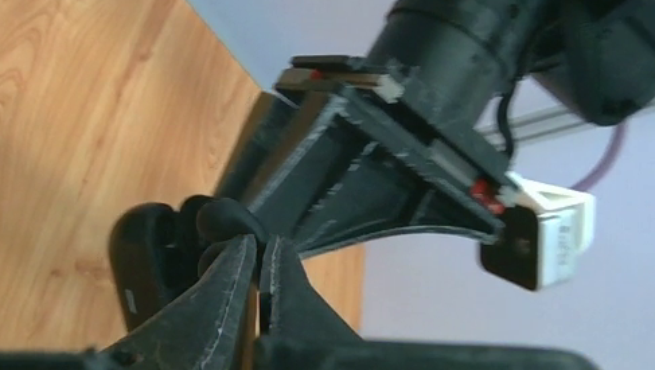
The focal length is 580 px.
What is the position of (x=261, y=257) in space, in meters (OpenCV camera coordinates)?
(-0.016, 0.017, 0.135)

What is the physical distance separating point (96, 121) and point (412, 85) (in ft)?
1.061

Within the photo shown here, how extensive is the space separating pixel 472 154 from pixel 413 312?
1.832ft

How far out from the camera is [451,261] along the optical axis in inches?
30.51

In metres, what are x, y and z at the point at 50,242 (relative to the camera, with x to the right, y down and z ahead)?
(-0.193, 0.040, 0.385)

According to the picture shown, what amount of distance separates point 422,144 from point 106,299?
0.294 metres

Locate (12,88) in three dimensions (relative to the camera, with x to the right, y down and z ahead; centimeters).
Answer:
(-22.2, -6.9, 38.8)

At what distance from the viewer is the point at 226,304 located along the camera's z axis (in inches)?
3.85

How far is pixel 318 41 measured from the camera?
0.734 metres

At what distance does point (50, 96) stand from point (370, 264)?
52.9 cm

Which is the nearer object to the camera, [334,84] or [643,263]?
[334,84]

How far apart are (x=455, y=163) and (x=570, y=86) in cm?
8.3

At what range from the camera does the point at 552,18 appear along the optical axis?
10.36 inches

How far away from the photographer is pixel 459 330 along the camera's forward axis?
2.342 ft

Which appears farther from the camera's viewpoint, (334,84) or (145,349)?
(334,84)

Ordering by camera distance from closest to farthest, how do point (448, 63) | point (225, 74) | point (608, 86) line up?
point (448, 63)
point (608, 86)
point (225, 74)

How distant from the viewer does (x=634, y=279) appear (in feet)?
2.140

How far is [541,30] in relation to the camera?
0.265m

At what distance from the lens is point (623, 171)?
28.73 inches

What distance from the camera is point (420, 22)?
239 mm

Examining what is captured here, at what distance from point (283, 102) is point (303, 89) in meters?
0.021

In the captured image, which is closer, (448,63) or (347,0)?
(448,63)

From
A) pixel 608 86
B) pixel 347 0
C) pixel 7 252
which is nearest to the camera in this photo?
pixel 608 86
